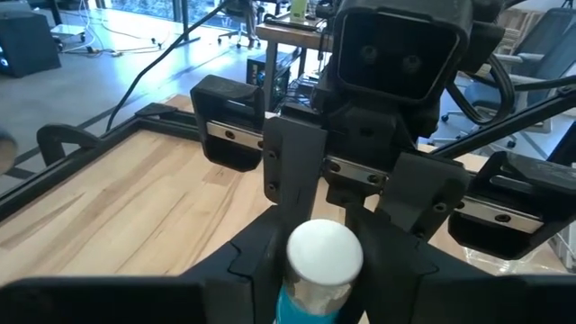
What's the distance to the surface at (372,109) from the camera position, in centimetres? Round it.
about 14 cm
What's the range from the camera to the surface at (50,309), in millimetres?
about 35 mm
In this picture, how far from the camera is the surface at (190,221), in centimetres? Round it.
about 39 cm
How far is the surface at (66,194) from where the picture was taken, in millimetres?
about 402 mm
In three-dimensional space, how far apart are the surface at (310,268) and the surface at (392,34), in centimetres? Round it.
about 9 cm
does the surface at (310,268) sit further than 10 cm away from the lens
no
